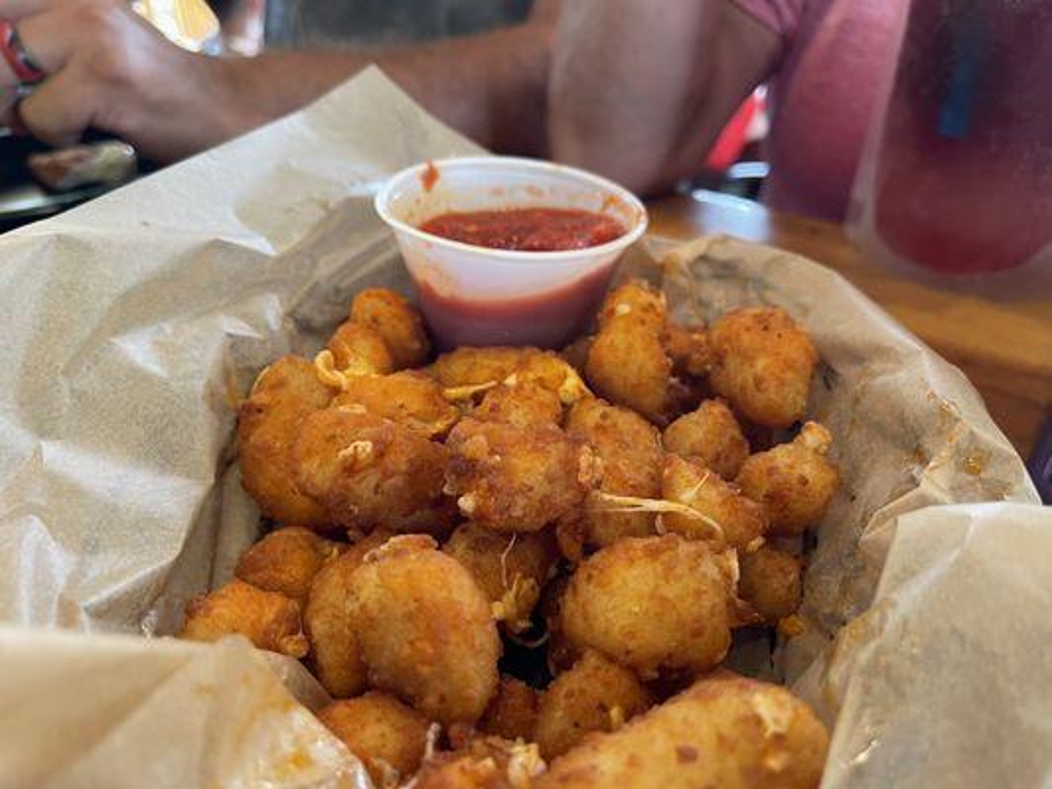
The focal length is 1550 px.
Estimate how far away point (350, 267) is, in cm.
38.3
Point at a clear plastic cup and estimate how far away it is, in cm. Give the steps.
Position in the image: (496, 273)
Endpoints: (381, 217), (612, 269)
Size in pixels = √((612 − 381)² + (269 − 217)²) = 237 px
Real size ≈ 5.6 cm
Distance = focal length × real size / size in pixels = 1550 × 5.6 / 237 = 36.6 cm
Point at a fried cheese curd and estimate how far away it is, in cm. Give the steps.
Position in the image: (425, 630)
Endpoints: (383, 547), (472, 722)
Size in pixels = √((472 − 383)² + (722 − 547)²) = 196 px
Real size ≈ 3.6 cm
Distance = focal length × real size / size in pixels = 1550 × 3.6 / 196 = 28.5 cm
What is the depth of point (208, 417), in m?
0.337
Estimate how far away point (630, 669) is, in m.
0.296
